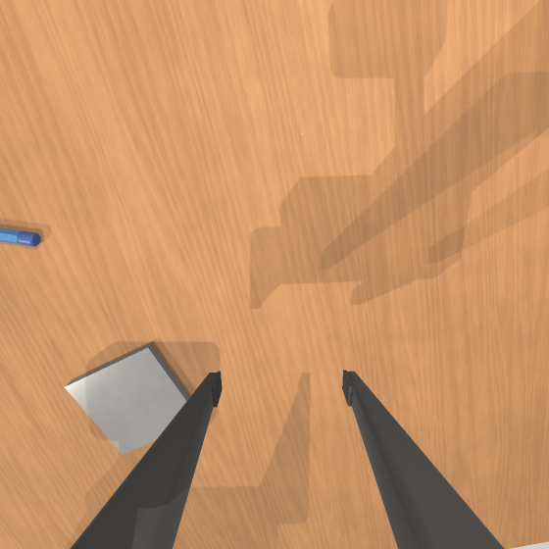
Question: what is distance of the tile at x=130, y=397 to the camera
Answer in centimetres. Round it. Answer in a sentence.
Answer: The tile at x=130, y=397 lies at roughly 24 centimetres from the camera.

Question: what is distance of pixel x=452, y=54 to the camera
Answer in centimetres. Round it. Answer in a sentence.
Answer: Pixel x=452, y=54 lies at roughly 17 centimetres from the camera.

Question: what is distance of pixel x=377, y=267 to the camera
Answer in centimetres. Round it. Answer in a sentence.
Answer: Pixel x=377, y=267 lies at roughly 21 centimetres from the camera.

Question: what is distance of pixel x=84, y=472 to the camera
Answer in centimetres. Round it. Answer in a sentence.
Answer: Pixel x=84, y=472 lies at roughly 27 centimetres from the camera.

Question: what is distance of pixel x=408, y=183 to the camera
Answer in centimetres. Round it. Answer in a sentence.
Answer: Pixel x=408, y=183 lies at roughly 20 centimetres from the camera.

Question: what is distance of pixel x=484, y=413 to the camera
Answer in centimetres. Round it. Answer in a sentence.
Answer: Pixel x=484, y=413 lies at roughly 26 centimetres from the camera.

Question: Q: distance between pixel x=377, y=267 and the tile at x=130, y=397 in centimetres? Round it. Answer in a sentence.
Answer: A straight line from pixel x=377, y=267 to the tile at x=130, y=397 would be 22 centimetres long.

